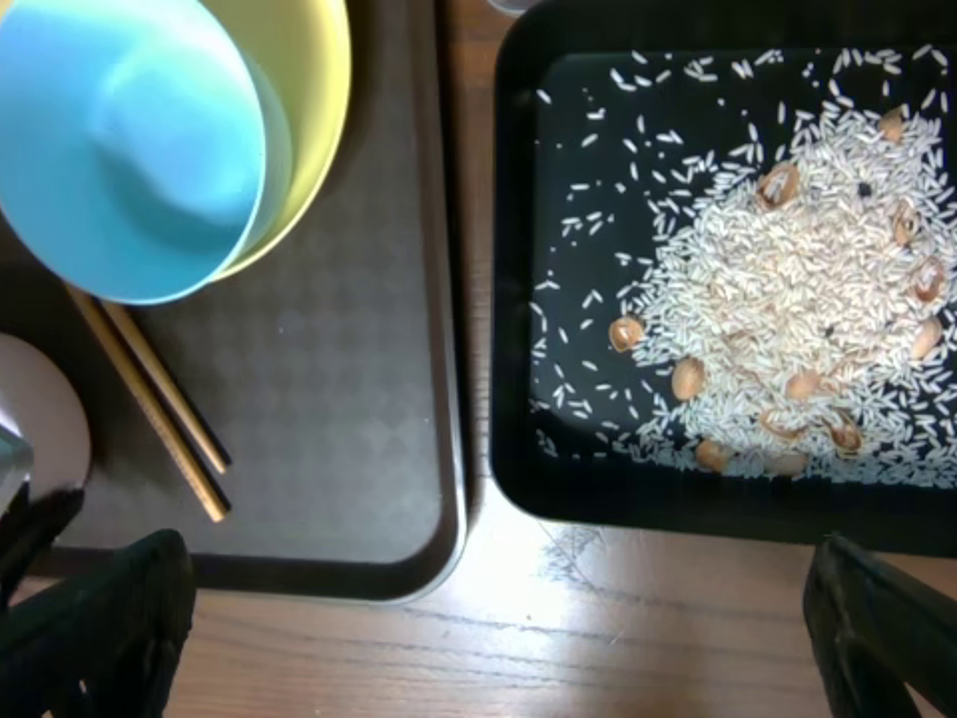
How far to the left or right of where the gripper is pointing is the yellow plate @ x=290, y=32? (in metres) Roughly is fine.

Probably 0.08m left.

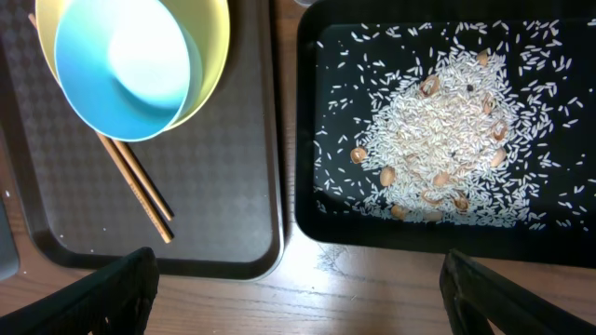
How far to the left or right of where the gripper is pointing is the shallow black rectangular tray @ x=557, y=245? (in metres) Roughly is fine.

Probably 0.21m right.

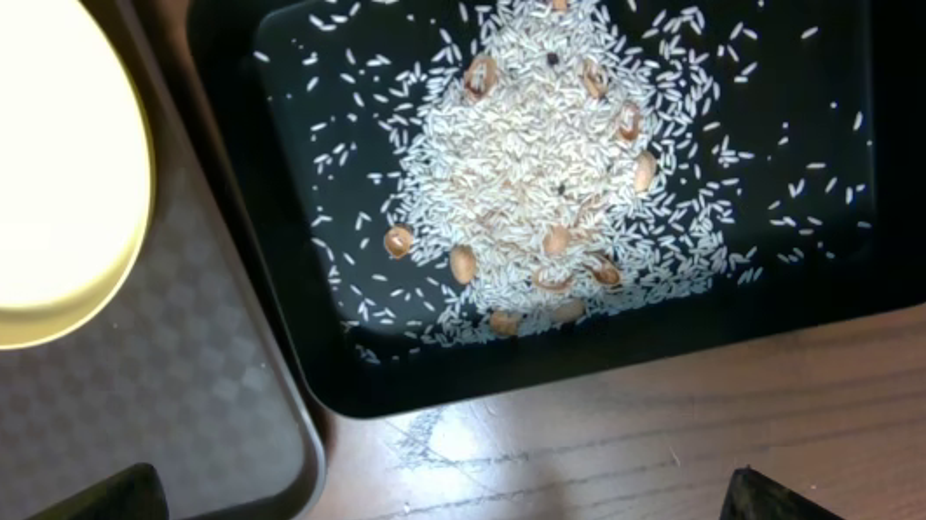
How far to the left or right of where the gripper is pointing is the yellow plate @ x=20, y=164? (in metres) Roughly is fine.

Probably 0.20m left.

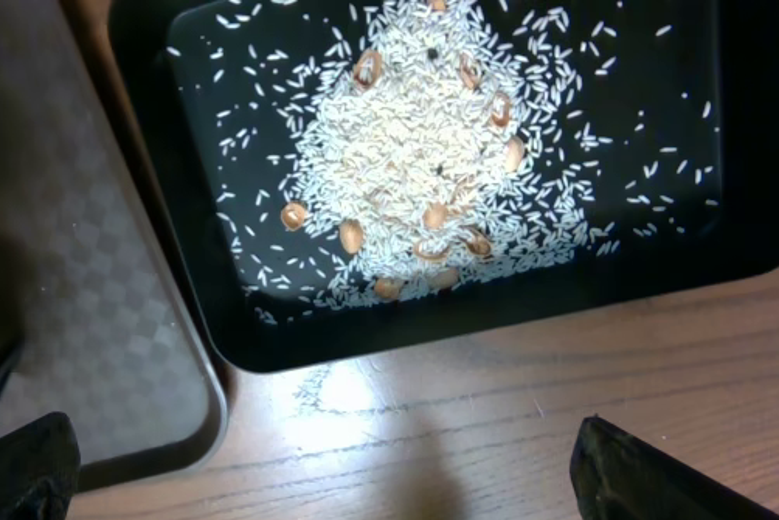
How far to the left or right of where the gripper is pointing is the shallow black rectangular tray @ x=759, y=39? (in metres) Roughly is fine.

Probably 0.19m right.

